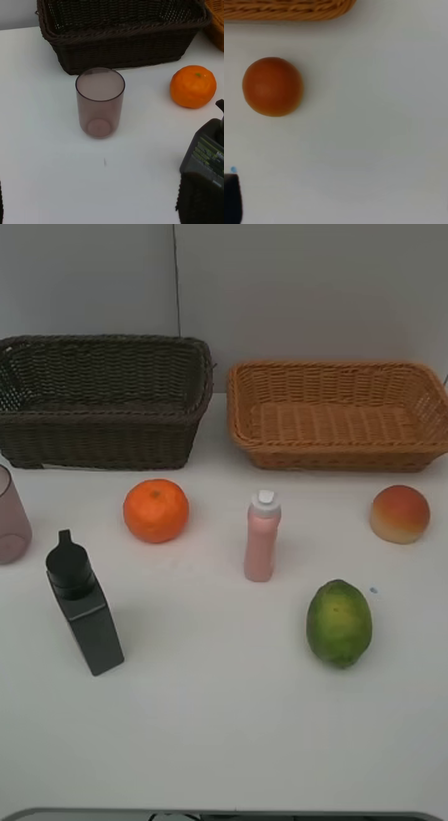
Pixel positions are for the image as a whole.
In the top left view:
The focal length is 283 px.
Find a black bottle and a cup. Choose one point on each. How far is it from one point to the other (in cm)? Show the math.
Black bottle: at (210, 154), depth ≈ 33.8 cm
Cup: at (100, 102), depth ≈ 37.6 cm
Offset across the image ≈ 14.1 cm
Depth offset = 37.6 − 33.8 = 3.8 cm
Total distance = √(offset across the image² + depth offset²) = √(14.1² + 3.8²) = 14.6 cm
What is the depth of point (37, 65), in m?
0.58
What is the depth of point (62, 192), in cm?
40.1
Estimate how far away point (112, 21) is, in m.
0.65
